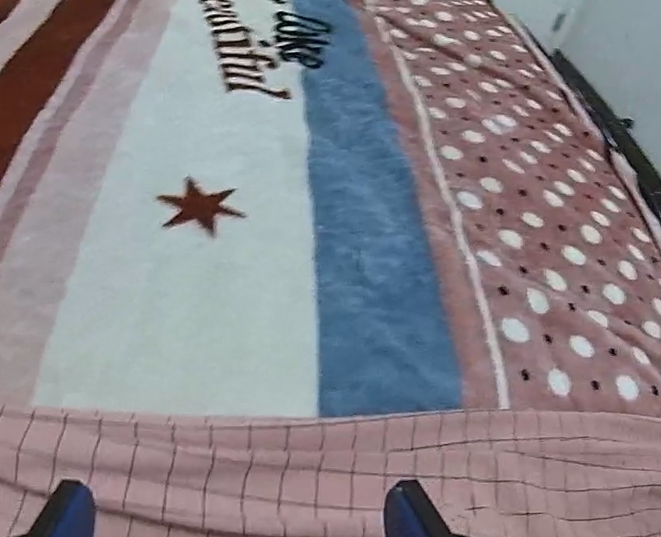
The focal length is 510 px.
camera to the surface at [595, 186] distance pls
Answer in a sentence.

The depth of the surface at [595, 186] is 46.0 centimetres.

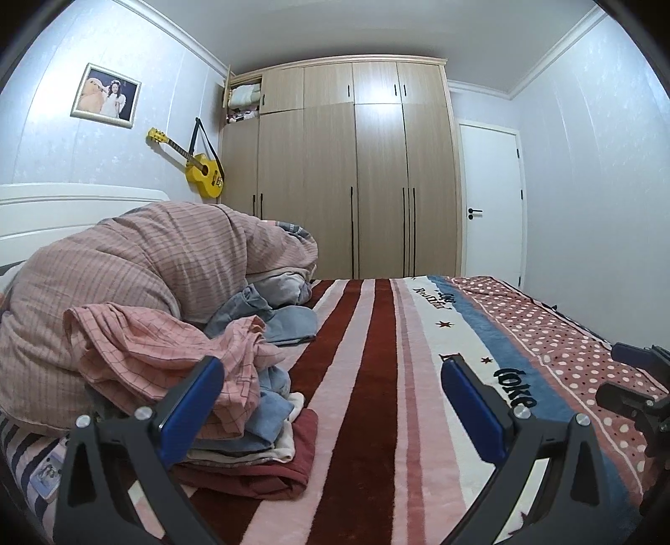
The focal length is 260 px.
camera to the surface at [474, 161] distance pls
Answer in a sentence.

The depth of the surface at [474, 161] is 224.6 centimetres.

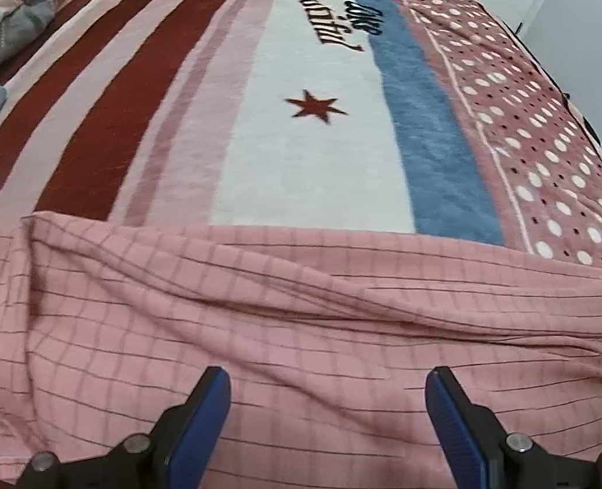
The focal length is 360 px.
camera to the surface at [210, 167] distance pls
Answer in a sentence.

The depth of the surface at [210, 167] is 25.3 centimetres.

